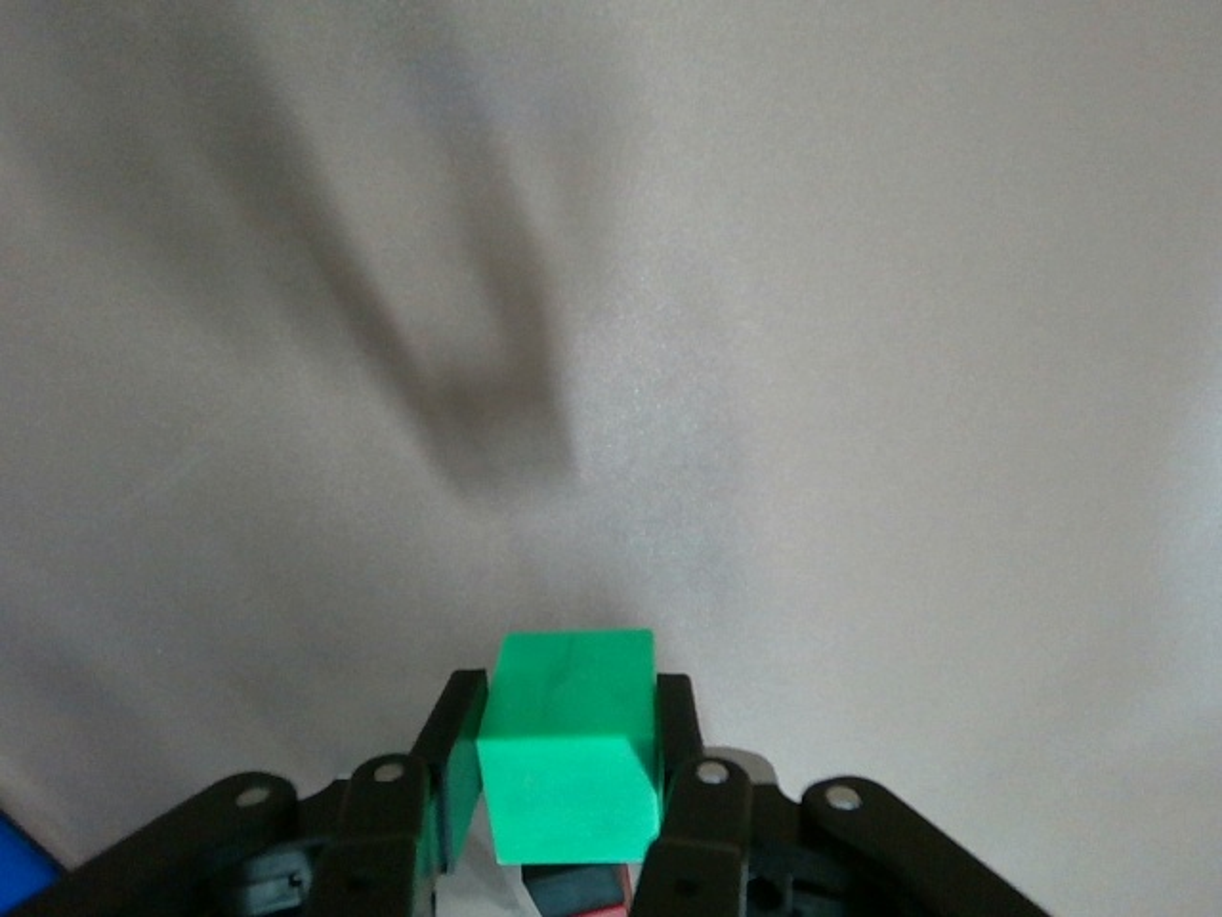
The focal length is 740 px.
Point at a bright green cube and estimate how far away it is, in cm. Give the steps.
Position in the image: (566, 744)
Opposite edges: (565, 633), (569, 862)
Apparent span = sqrt((569 - 565)^2 + (862 - 633)^2) = 229 px
Physical span ≈ 4.3 cm
Distance from the camera = focal length * physical span / apparent span = 740 * 4.3 / 229 = 13.9 cm
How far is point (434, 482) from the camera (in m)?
0.228
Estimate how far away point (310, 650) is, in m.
0.258
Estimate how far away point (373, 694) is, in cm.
27.2
